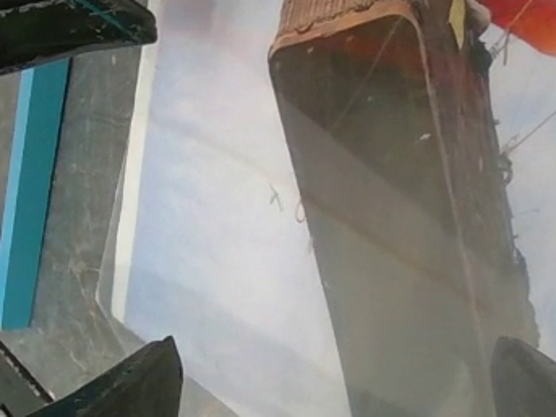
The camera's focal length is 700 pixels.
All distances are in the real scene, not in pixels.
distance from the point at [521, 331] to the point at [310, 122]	113 millimeters
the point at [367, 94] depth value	238 millimeters
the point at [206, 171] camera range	315 millimeters
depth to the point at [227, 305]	300 millimeters
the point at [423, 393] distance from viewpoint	212 millimeters
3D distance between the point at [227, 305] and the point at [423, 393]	111 millimeters
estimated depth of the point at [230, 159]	300 millimeters
